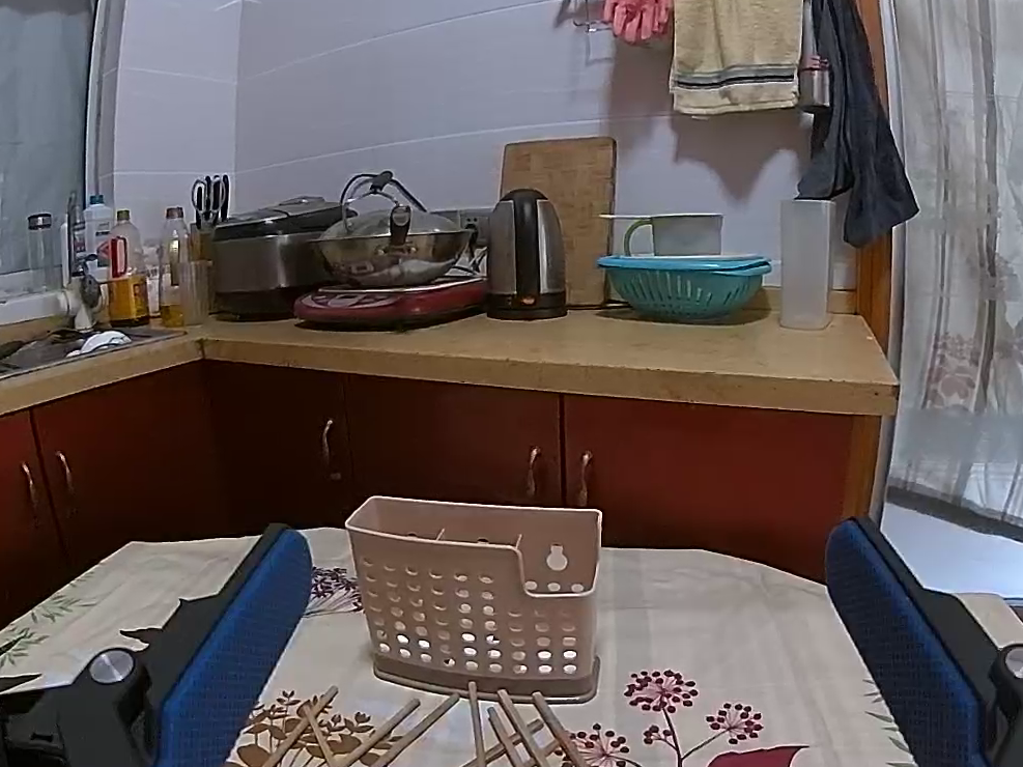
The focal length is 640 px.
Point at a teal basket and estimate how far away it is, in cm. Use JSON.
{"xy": [660, 292], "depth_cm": 102.9}
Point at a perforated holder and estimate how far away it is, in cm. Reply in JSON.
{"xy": [482, 596], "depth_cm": 42.0}
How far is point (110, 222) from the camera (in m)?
1.219
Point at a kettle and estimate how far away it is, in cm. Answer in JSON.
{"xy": [528, 246], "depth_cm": 107.3}
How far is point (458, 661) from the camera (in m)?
0.436
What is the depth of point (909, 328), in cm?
128.7
